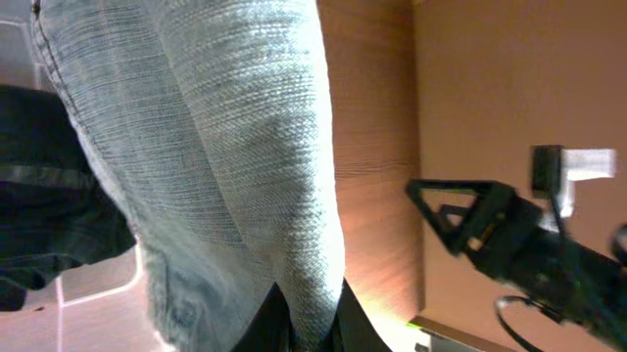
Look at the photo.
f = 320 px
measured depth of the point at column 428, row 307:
0.823 metres
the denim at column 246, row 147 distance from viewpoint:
0.075 metres
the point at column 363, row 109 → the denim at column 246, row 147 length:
0.589 metres
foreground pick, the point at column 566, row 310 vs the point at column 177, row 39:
The point at column 177, row 39
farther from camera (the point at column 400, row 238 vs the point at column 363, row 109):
The point at column 400, row 238
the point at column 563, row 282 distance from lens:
0.226 metres
